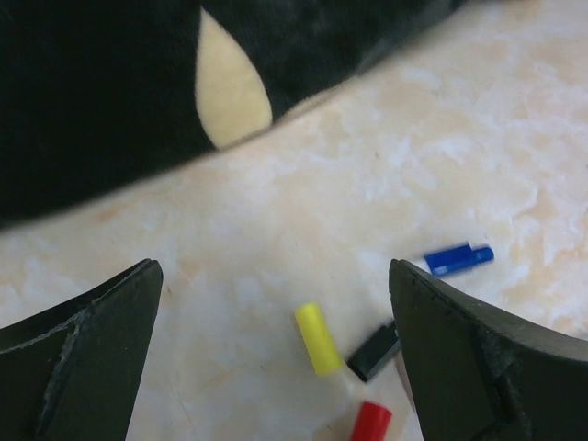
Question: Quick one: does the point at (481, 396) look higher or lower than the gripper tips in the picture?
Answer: Lower

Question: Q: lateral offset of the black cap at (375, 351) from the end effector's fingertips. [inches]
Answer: 1.7 in to the right

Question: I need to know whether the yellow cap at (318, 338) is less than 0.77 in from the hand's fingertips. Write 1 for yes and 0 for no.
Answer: 0

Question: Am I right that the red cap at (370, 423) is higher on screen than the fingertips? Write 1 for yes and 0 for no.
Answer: 0

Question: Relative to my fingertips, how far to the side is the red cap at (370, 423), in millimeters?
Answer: 40 mm to the right

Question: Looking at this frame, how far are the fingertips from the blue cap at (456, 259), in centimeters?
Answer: About 9.3 cm

